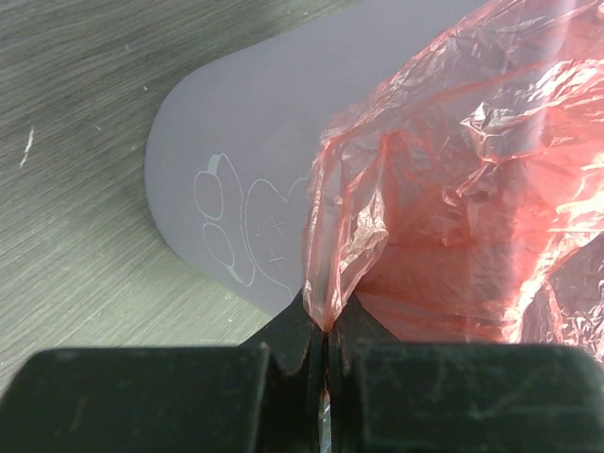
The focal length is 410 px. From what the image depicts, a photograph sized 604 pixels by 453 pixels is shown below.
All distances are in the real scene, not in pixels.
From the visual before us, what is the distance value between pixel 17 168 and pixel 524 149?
271mm

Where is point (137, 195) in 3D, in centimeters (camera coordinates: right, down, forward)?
(-11.7, -2.2, 30.2)

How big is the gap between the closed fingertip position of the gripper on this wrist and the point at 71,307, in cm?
21.6

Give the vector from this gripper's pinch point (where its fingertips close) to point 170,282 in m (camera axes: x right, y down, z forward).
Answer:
(-0.112, 0.026, 0.182)

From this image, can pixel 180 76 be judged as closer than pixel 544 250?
No

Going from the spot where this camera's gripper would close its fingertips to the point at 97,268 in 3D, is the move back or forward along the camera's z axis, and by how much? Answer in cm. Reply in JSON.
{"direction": "forward", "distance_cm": 14.3}

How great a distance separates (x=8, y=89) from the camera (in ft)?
0.803

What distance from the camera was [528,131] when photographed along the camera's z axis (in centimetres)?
11.2

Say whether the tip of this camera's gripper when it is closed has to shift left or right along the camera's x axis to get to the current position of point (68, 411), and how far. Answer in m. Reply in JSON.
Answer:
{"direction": "left", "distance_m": 0.027}

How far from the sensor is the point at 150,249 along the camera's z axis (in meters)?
0.315

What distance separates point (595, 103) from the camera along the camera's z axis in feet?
0.379

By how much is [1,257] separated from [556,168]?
0.958 feet

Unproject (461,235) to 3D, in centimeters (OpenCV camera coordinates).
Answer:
(4.9, 0.3, 12.1)

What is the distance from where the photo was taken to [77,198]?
0.908 ft

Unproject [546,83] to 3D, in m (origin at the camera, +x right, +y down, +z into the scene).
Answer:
(0.070, -0.041, 0.111)

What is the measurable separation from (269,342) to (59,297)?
0.250 metres

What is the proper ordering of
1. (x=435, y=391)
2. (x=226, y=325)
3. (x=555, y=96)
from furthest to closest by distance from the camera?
(x=226, y=325) → (x=555, y=96) → (x=435, y=391)

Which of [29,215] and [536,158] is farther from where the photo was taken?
[29,215]

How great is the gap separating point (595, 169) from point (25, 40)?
295 millimetres

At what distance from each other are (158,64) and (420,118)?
240mm

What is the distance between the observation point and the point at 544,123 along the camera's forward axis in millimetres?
112

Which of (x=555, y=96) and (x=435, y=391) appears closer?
(x=435, y=391)

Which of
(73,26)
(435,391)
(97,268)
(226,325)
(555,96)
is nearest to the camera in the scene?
(435,391)

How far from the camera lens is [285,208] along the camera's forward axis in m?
0.195

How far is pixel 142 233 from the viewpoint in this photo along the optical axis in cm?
30.9

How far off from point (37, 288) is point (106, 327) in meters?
0.054

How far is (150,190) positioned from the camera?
299 millimetres
